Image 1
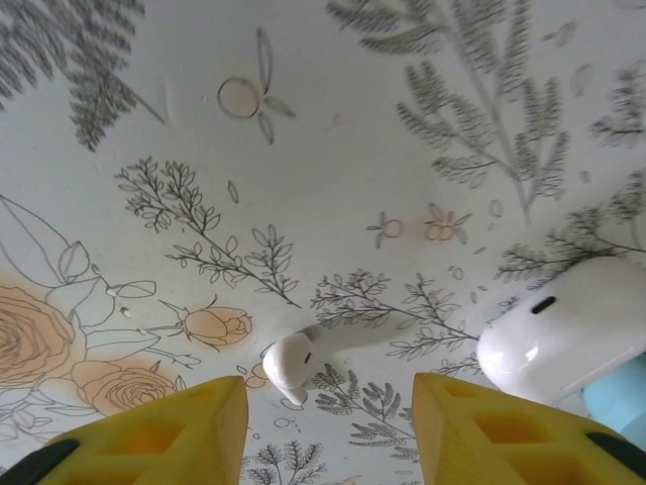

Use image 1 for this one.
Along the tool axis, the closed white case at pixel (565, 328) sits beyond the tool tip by 2.8 centimetres.
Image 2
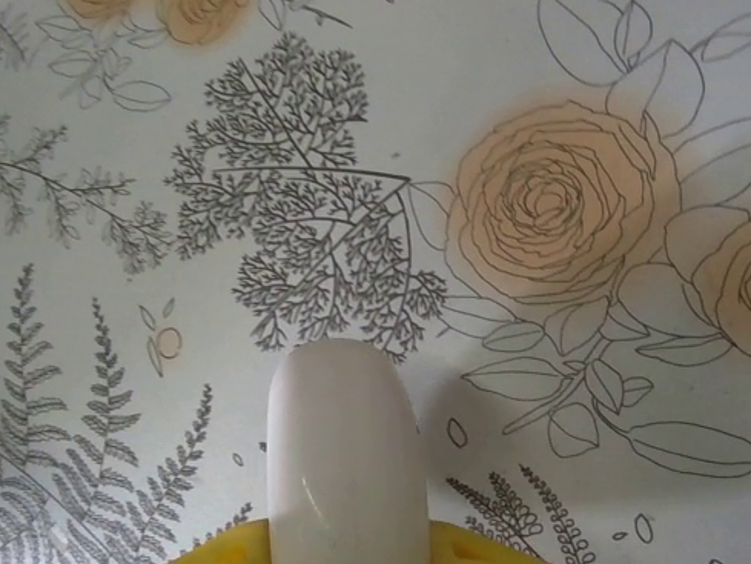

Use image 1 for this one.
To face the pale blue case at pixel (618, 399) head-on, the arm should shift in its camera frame down.
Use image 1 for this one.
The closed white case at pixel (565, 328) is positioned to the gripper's right.
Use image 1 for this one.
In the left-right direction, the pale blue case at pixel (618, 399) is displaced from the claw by 12.1 centimetres right.
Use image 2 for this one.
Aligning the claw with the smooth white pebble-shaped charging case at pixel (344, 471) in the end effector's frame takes 0.1 centimetres left and 2.7 centimetres up.
